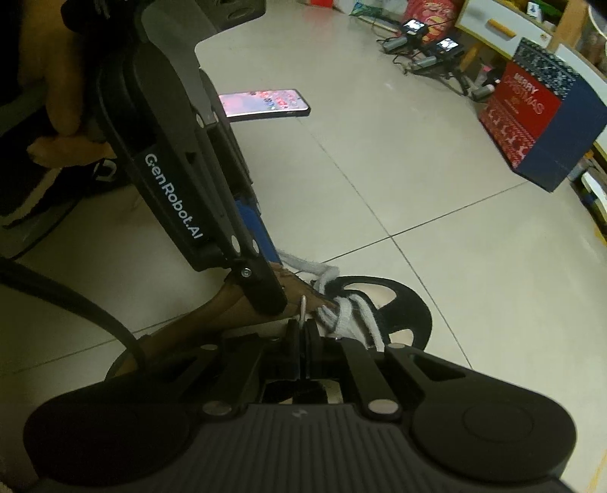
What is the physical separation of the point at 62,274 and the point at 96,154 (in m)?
0.179

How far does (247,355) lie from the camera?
0.085m

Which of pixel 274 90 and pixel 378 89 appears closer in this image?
pixel 274 90

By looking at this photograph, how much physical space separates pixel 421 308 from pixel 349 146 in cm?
25.8

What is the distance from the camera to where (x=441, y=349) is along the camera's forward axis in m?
0.247

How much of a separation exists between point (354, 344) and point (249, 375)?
0.042 meters

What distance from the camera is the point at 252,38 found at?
59.9 cm

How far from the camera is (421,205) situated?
34.5 cm

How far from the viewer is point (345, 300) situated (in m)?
0.174

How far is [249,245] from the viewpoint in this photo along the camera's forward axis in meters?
0.127

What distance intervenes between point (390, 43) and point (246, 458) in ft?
3.440

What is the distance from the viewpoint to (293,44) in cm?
60.3

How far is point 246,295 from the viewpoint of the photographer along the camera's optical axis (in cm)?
15.2

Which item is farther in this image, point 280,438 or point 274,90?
point 274,90

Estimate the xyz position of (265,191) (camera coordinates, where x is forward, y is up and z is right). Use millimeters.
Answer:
(308, 74, -38)

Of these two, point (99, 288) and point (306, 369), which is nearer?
point (306, 369)

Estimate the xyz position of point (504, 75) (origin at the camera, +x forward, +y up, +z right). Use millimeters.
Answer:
(454, 456, 511)

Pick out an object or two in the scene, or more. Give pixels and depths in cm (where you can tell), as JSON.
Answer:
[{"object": "phone", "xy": [265, 104], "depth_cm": 38.6}, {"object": "lace", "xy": [302, 310]}]
